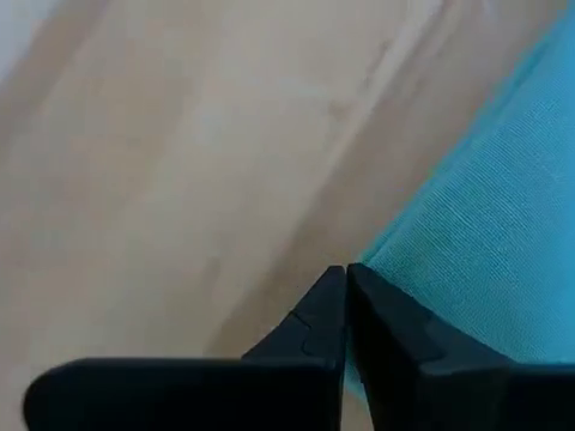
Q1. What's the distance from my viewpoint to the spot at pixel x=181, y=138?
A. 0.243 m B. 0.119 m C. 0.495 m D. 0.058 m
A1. B

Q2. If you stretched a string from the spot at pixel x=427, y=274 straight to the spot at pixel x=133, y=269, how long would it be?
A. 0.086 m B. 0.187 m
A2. A

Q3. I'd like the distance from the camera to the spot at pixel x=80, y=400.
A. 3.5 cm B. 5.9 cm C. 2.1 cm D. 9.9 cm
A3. A

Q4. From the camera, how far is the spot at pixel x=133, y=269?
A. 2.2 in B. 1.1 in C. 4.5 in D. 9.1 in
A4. C

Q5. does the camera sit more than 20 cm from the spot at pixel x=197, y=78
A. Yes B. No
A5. B

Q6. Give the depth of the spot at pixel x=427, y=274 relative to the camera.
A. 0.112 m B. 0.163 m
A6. A

